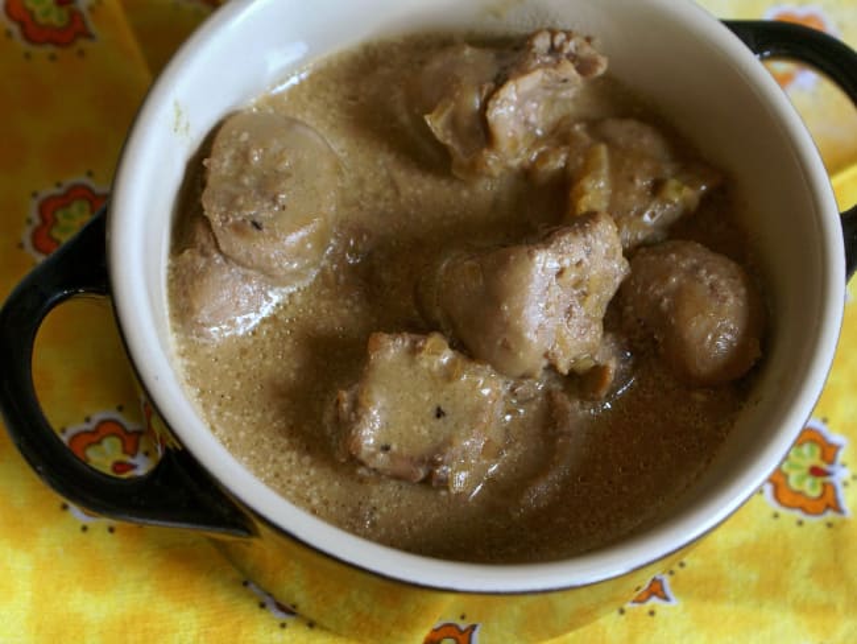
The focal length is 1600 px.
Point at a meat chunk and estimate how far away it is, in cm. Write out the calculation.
Pixel: (533, 298)
Endpoints: (446, 327), (625, 264)
Size in the image = √((625 - 446)² + (327 - 264)²) = 190 px
Physical size ≈ 3.5 cm
Distance from the camera = focal length × physical size / size in the image = 1600 × 3.5 / 190 = 29.5 cm
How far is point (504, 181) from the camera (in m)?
0.324
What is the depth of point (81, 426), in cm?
33.9
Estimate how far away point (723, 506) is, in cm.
27.4
